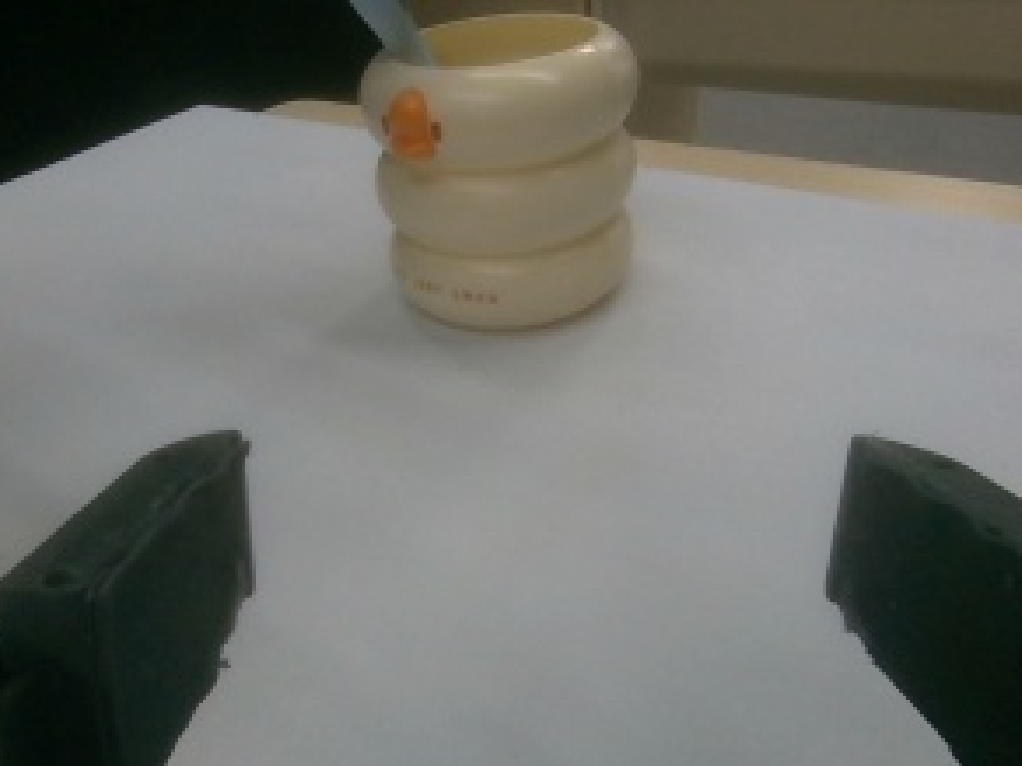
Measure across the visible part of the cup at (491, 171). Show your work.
Real size ≈ 9.7 cm
Edges: (379, 171), (635, 171)
Apparent size = 635 − 379 = 256 px
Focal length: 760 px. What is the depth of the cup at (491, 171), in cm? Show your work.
Distance = focal length × real size ÷ apparent size = 760 × 9.7 ÷ 256 = 28.8 cm
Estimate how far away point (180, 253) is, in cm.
39.7
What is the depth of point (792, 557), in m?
0.208
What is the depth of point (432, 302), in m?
0.305
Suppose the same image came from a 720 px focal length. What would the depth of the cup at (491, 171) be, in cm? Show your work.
Distance = focal length × real size ÷ apparent size = 720 × 9.7 ÷ 256 = 27.3 cm
